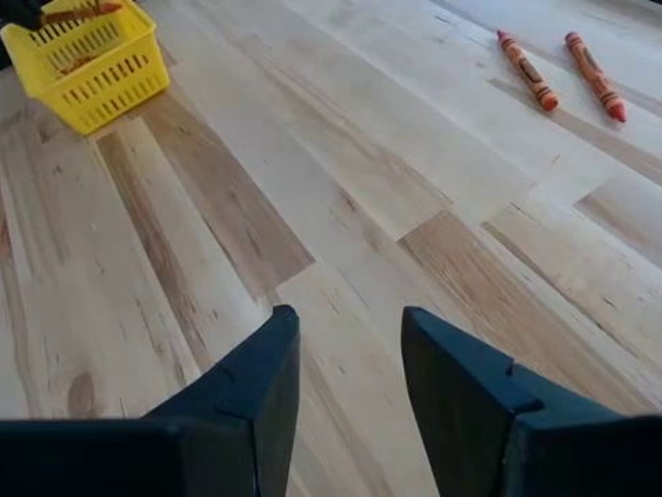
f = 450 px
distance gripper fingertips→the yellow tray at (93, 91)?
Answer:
Approx. 35.0 cm
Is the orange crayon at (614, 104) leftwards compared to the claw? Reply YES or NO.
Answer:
NO
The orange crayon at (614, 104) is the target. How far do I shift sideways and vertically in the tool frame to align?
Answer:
17.5 cm to the right; 4.3 cm up
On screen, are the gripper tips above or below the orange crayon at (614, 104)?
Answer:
Below
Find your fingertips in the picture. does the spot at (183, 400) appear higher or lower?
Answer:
Lower
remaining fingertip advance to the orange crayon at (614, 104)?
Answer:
Approx. 19.4 cm
